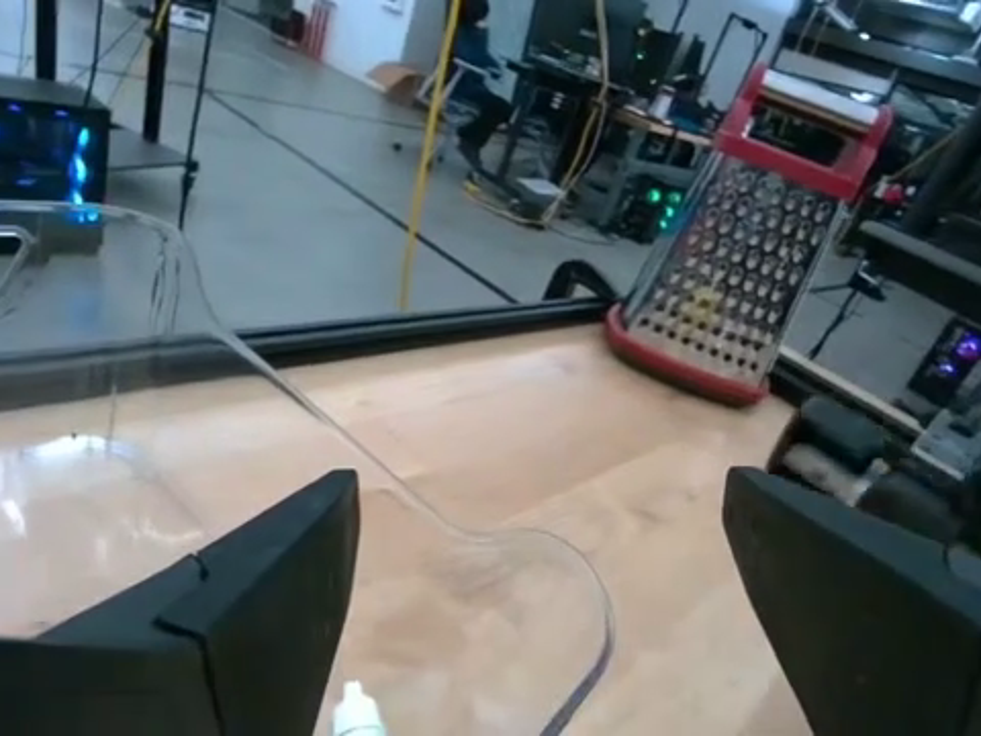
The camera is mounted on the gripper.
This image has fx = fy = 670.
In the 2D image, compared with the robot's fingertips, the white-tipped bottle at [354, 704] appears lower.
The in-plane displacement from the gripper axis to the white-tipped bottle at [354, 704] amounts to 5.4cm to the left and 13.3cm down.
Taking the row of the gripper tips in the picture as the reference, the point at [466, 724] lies below it.
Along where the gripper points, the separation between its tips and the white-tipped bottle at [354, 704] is 8.2cm.
